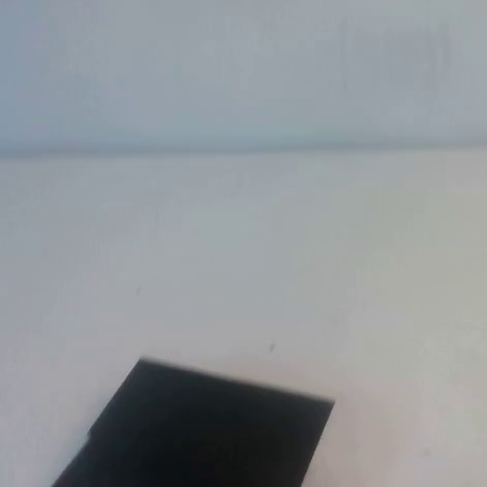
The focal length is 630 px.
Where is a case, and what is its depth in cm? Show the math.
Location: (207, 426)
Edges: (94, 423), (325, 423)
Size in the image = 325 - 94 = 231 px
Physical size ~ 17.1 cm
Distance from the camera = focal length * physical size / size in the image = 630 * 17.1 / 231 = 46.6 cm
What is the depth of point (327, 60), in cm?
71.6
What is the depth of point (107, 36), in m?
0.727
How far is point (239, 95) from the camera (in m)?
0.759
